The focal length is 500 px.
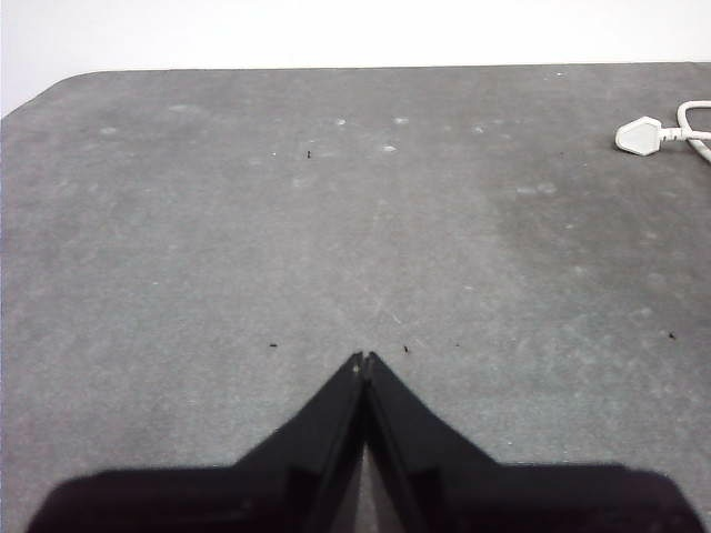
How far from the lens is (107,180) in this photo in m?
0.431

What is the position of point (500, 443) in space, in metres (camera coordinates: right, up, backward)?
(0.061, -0.079, -0.226)

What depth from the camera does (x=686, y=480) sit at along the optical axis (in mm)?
212

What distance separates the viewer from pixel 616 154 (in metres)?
0.463

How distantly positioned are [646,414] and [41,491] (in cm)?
27.0

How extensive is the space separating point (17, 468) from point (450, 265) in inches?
9.91

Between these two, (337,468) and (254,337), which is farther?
(254,337)

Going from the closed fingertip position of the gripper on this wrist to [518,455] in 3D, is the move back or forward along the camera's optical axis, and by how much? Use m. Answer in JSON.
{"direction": "forward", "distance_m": 0.098}

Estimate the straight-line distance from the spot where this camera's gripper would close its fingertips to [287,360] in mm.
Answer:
151

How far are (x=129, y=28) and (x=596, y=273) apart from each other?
2.091 feet

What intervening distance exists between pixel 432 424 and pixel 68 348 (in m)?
0.253

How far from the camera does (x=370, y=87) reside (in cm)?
62.5

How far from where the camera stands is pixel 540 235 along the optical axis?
0.360 m

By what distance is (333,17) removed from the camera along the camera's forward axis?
65.2 cm

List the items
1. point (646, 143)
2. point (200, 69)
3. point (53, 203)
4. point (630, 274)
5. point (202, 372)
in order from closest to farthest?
point (202, 372)
point (630, 274)
point (53, 203)
point (646, 143)
point (200, 69)

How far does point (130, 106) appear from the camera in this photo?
1.897 feet

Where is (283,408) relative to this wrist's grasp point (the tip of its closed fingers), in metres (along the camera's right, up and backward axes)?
(-0.039, -0.038, -0.119)

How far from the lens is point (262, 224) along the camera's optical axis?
0.373 meters

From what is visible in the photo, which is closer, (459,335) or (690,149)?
(459,335)

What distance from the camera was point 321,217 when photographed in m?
0.382

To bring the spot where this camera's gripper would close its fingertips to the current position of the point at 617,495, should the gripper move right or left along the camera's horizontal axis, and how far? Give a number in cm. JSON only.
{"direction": "right", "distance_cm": 2.5}

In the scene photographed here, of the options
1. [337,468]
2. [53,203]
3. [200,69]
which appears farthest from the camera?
[200,69]

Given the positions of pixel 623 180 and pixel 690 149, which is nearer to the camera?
pixel 623 180

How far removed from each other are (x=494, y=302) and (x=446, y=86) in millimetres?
403

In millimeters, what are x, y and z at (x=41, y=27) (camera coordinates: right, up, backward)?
(-412, 307, -644)

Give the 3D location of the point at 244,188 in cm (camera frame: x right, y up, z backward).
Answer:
(-9.9, 6.6, -42.0)

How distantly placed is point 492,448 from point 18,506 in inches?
7.86
